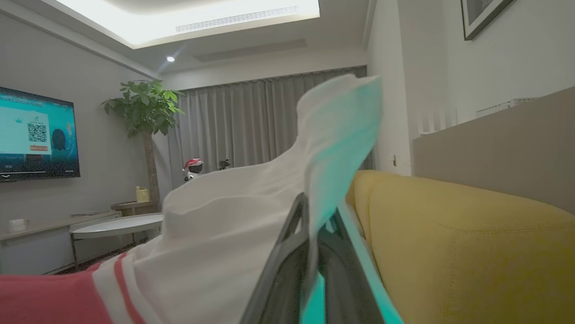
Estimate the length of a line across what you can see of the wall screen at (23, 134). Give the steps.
Physical span ≈ 72.1 cm
Endpoints: (23, 91), (23, 180)
Apparent span = 180 − 91 = 89 px
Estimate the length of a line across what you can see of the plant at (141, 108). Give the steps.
Physical span ≈ 63.1 cm
Endpoints: (140, 80), (143, 133)
Apparent span = √((143 − 140)² + (133 − 80)²) = 53 px
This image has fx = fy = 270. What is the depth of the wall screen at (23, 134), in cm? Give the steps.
Depth = focal length × physical span / apparent span = 270 × 72.1 / 89 = 218.7 cm
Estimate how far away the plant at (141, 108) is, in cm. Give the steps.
Depth = focal length × physical span / apparent span = 270 × 63.1 / 53 = 321.5 cm
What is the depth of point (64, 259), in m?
2.036
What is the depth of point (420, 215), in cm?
61.9
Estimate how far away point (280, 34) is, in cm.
324.1
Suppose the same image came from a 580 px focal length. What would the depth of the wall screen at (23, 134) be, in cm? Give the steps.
Depth = focal length × physical span / apparent span = 580 × 72.1 / 89 = 469.9 cm
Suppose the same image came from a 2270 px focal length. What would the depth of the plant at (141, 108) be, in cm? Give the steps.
Depth = focal length × physical span / apparent span = 2270 × 63.1 / 53 = 2702.6 cm
